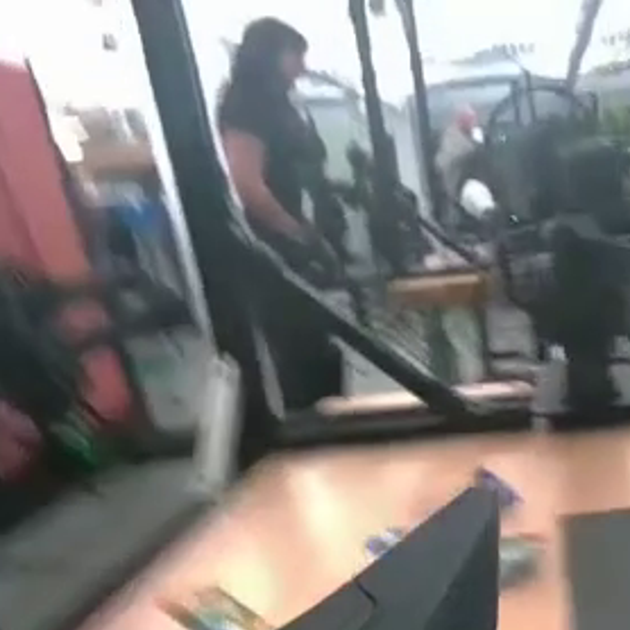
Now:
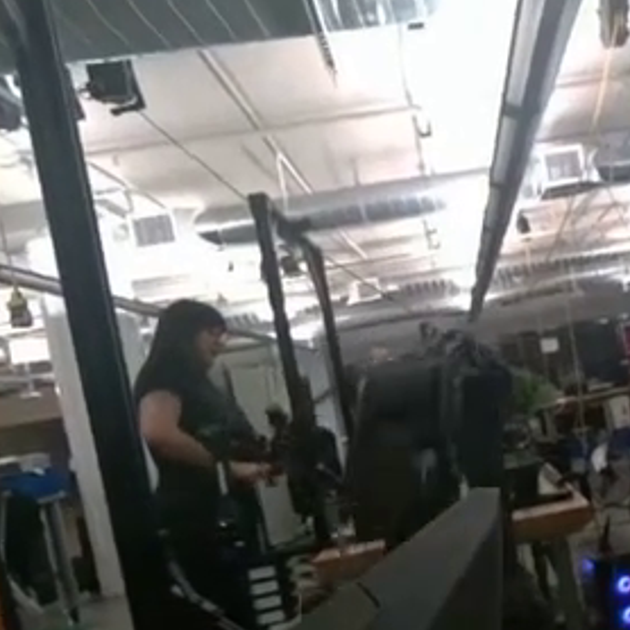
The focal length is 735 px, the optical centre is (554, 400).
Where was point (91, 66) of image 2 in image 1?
out of view
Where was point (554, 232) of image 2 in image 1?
out of view
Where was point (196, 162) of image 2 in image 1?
out of view
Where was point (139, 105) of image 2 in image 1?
out of view
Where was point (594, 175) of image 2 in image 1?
out of view
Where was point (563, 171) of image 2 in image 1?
out of view
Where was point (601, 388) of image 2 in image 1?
out of view
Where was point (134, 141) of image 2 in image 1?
out of view
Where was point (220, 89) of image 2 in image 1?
out of view
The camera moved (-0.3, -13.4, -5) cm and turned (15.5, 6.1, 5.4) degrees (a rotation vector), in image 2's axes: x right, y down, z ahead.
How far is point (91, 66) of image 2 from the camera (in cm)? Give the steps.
Same point in image 1: out of view, so can't triangulate
Estimated depth ~ 296.8 cm
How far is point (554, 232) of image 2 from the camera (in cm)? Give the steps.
Same point in image 1: out of view, so can't triangulate
Estimated depth ~ 535.6 cm
